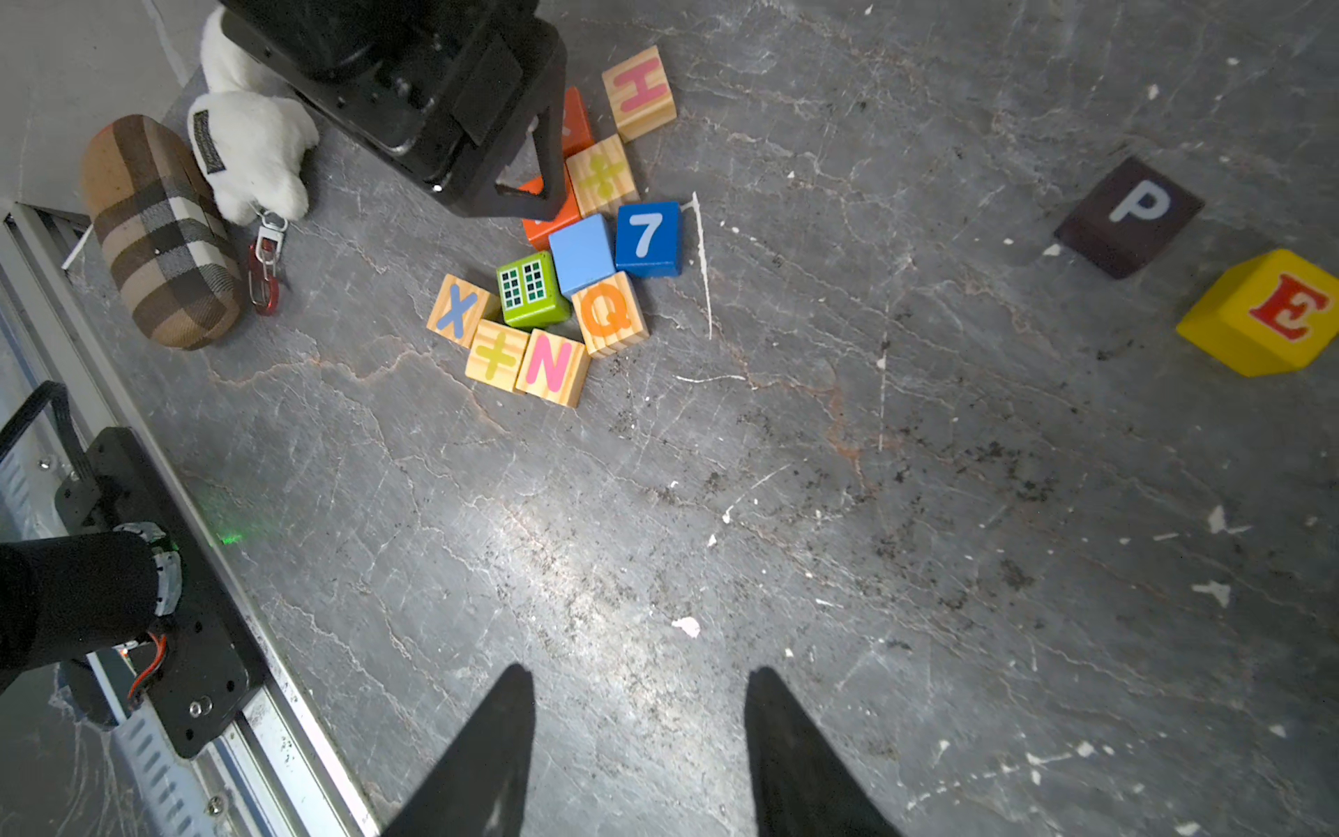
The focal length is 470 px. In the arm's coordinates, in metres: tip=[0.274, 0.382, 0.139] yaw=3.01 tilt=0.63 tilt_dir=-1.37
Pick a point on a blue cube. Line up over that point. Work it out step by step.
Blue cube: at (648, 257)
Spot straight below the gripper: (710, 572)
Gap right in the image: about -0.025 m
Gap up in the image: about 0.137 m
Image right, in the arm's axes = (cos(yaw), sin(yaw)) = (cos(3.01), sin(3.01)) = (-0.991, 0.131)
Image up, in the arm's axes = (-sin(yaw), cos(yaw)) = (-0.131, -0.991)
Move = gap right * image right + gap up * image up = -0.025 * (-0.991, 0.131) + 0.137 * (-0.131, -0.991) = (0.007, -0.139) m
Target = tip + move = (0.274, 0.382) + (0.007, -0.139) = (0.281, 0.243) m
Length of the move = sqrt(0.007^2 + (-0.139)^2) = 0.139 m
Lined up before moving (within 0.02 m)? 0.139 >= 0.02, so no
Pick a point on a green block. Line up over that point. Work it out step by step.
Green block: at (537, 306)
Spot straight below the gripper: (710, 572)
Gap right in the image: about -0.080 m
Gap up in the image: about 0.118 m
Image right, in the arm's axes = (cos(yaw), sin(yaw)) = (cos(3.01), sin(3.01)) = (-0.991, 0.131)
Image up, in the arm's axes = (-sin(yaw), cos(yaw)) = (-0.131, -0.991)
Move = gap right * image right + gap up * image up = -0.080 * (-0.991, 0.131) + 0.118 * (-0.131, -0.991) = (0.064, -0.127) m
Target = tip + move = (0.274, 0.382) + (0.064, -0.127) = (0.338, 0.255) m
Length of the move = sqrt(0.064^2 + (-0.127)^2) = 0.142 m
Lined up before moving (within 0.02 m)? 0.142 >= 0.02, so no
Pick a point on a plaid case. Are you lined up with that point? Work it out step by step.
Plaid case: at (160, 228)
Spot straight below the gripper: (710, 572)
Gap right in the image: about -0.318 m
Gap up in the image: about 0.177 m
Image right, in the arm's axes = (cos(yaw), sin(yaw)) = (cos(3.01), sin(3.01)) = (-0.991, 0.131)
Image up, in the arm's axes = (-sin(yaw), cos(yaw)) = (-0.131, -0.991)
Move = gap right * image right + gap up * image up = -0.318 * (-0.991, 0.131) + 0.177 * (-0.131, -0.991) = (0.292, -0.217) m
Target = tip + move = (0.274, 0.382) + (0.292, -0.217) = (0.566, 0.165) m
Length of the move = sqrt(0.292^2 + (-0.217)^2) = 0.364 m
Lined up (within 0.02 m)? 0.364 >= 0.02, so no
